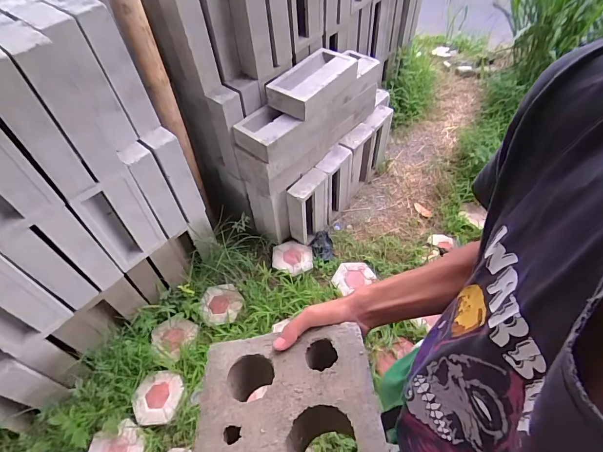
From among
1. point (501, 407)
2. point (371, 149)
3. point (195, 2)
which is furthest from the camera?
point (371, 149)

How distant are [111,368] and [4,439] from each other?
1.358 ft

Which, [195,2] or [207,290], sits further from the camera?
[207,290]

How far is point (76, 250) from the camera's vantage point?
1.18m

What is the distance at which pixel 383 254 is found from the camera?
1790 mm

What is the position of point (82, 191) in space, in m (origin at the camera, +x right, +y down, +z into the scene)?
(-0.663, -0.105, 1.077)

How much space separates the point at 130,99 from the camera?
1.14 metres

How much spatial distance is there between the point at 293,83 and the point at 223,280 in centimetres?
93.8

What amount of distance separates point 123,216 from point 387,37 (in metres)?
1.88

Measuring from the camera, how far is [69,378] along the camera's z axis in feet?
4.20

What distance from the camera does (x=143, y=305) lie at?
1469 millimetres

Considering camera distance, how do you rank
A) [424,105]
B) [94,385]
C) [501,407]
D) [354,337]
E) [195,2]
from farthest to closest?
[424,105], [94,385], [195,2], [354,337], [501,407]

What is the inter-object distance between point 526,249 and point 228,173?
1.51 m

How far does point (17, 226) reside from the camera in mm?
981

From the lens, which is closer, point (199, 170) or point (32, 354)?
point (32, 354)

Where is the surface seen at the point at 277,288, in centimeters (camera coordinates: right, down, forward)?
(-11.3, 29.1, 166.4)

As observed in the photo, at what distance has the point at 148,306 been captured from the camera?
1.49m

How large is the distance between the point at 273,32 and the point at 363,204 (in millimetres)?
1021

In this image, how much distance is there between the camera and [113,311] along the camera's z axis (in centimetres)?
138.2

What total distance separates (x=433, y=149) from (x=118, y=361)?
203.5 cm

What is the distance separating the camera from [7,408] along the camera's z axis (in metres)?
1.21

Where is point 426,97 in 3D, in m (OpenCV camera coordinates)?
(0.888, -0.916, 2.529)

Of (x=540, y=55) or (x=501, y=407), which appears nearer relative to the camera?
(x=501, y=407)
